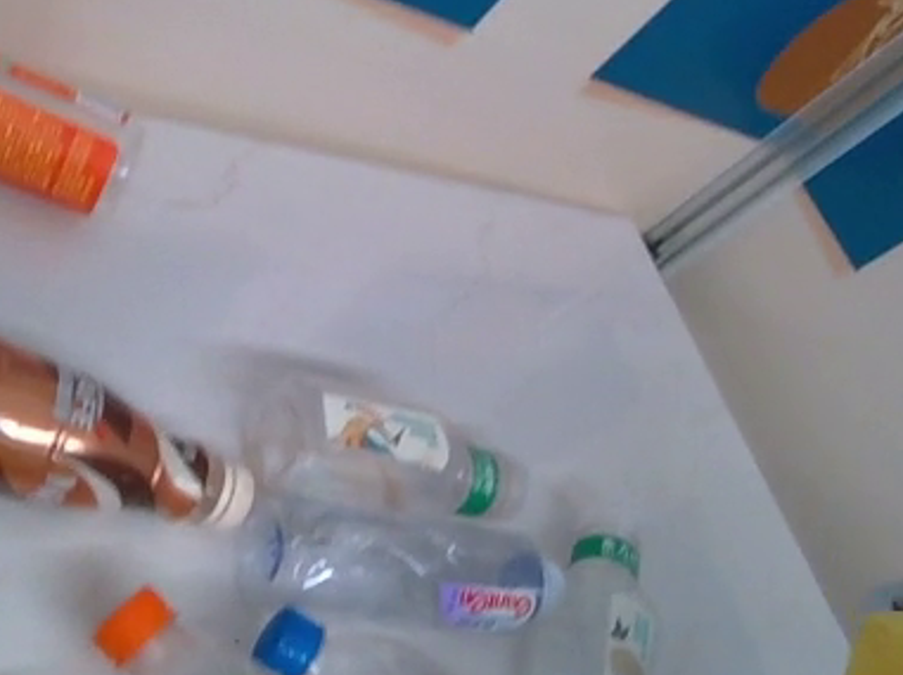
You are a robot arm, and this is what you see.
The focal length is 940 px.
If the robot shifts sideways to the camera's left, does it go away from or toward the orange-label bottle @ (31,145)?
toward
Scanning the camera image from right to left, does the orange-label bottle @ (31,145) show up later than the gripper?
yes
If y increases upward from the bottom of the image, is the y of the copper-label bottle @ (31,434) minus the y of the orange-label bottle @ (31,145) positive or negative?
negative
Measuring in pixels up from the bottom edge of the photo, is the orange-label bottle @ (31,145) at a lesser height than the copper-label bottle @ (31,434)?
no
